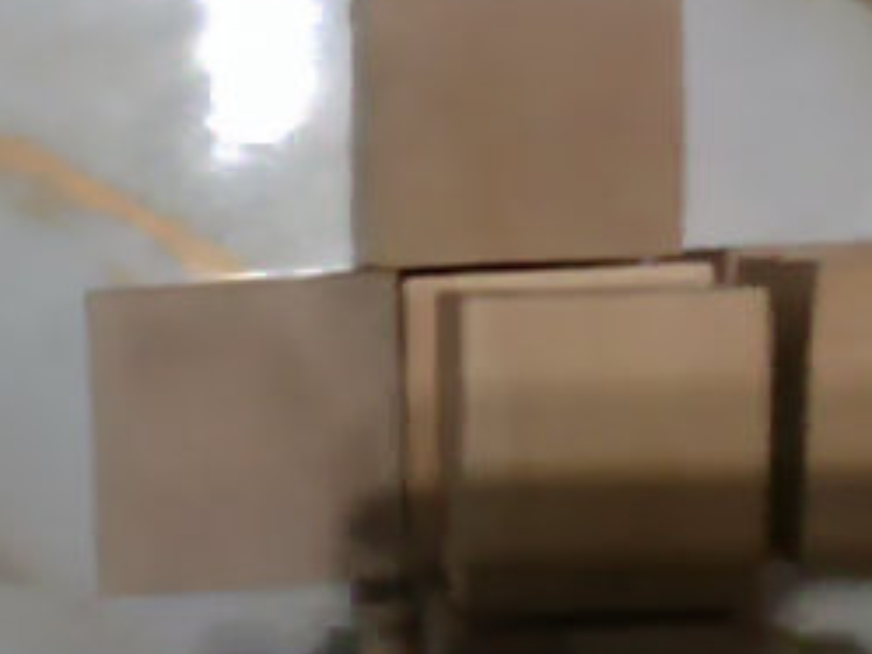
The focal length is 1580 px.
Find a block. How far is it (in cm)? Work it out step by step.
Location: (523, 40)
Endpoints: (356, 109), (682, 104)
Apparent span = √((682 - 356)² + (109 - 104)²) = 326 px
Physical span ≈ 6.0 cm
Distance from the camera = focal length × physical span / apparent span = 1580 × 6.0 / 326 = 29.1 cm
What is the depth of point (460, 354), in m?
0.251
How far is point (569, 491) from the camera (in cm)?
25.1
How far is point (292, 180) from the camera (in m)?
0.352
